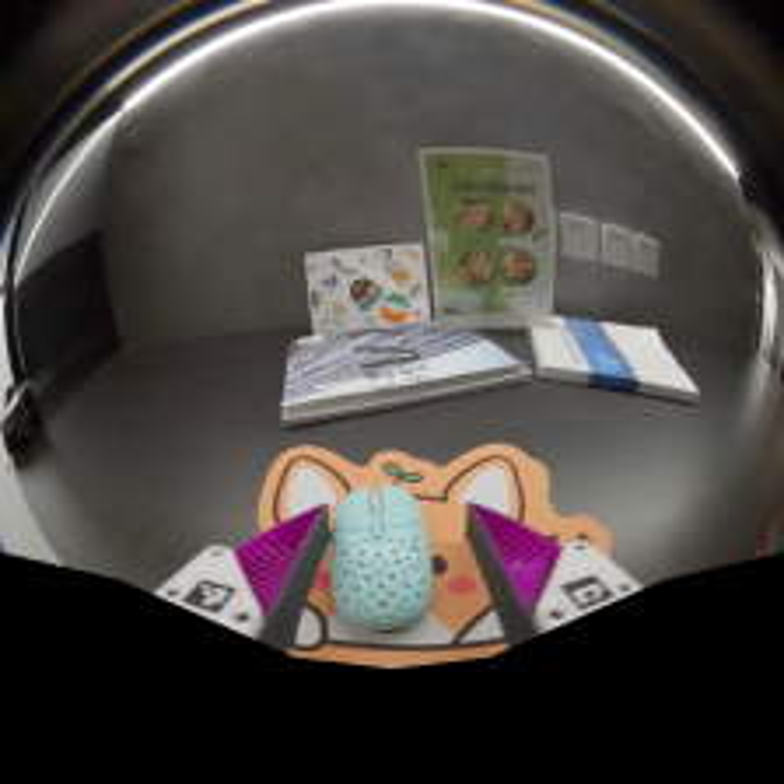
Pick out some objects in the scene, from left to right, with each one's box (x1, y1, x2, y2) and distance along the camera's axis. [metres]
- white card with stickers: [154, 546, 262, 640]; 0.070 m
- orange fox mouse pad: [259, 444, 612, 668]; 0.138 m
- striped book: [280, 322, 532, 427]; 0.395 m
- white card with stickers: [304, 245, 430, 336]; 0.520 m
- mint green computer mouse: [332, 483, 434, 634]; 0.135 m
- green menu sign: [420, 147, 553, 329]; 0.405 m
- white and blue book: [528, 318, 700, 402]; 0.389 m
- white card with stickers: [532, 539, 640, 630]; 0.067 m
- white wall switch: [560, 214, 598, 262]; 0.462 m
- white wall switch: [602, 224, 634, 270]; 0.451 m

